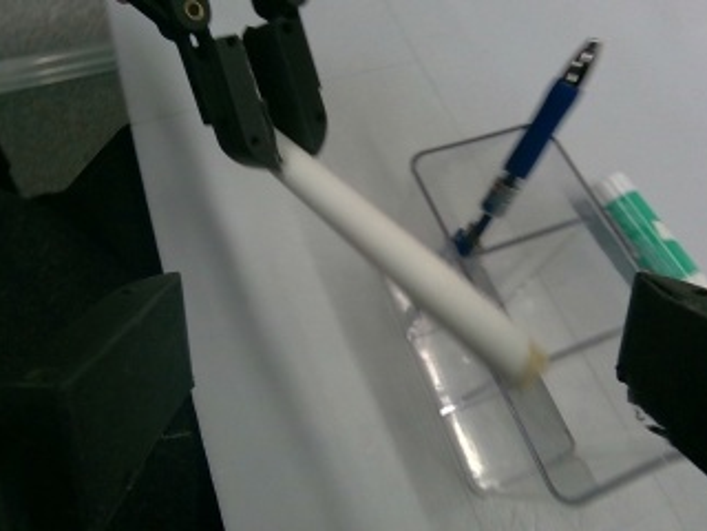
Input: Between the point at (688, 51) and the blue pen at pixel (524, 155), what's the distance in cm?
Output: 28.8
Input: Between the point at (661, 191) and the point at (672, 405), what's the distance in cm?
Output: 27.7
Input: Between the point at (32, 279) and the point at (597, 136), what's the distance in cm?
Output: 36.3
